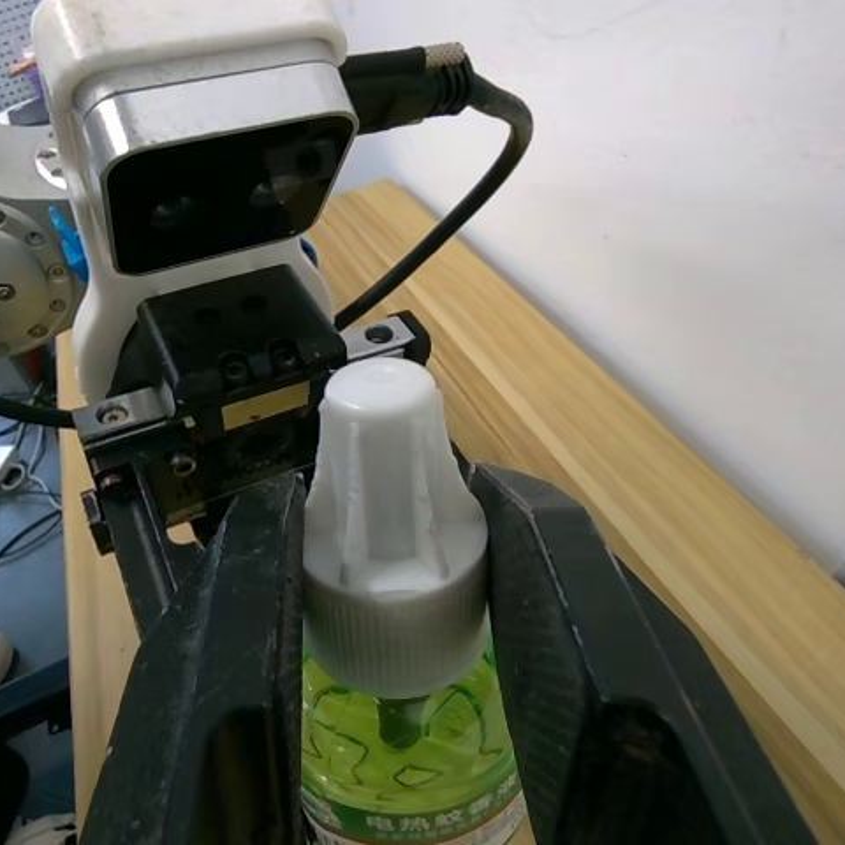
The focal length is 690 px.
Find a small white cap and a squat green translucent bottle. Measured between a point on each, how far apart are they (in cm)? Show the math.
Small white cap: pixel (395, 536), depth ≈ 8.5 cm
Squat green translucent bottle: pixel (407, 749), depth ≈ 10.5 cm
Difference in the image plane ≈ 3.6 cm
Depth difference = 10.5 − 8.5 = 2.0 cm
Straight-line distance = √(difference in the image plane² + depth difference²) = √(3.6² + 2.0²) = 4.1 cm
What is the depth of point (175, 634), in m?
0.066
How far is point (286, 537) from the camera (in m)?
0.080
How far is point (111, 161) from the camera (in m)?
0.096
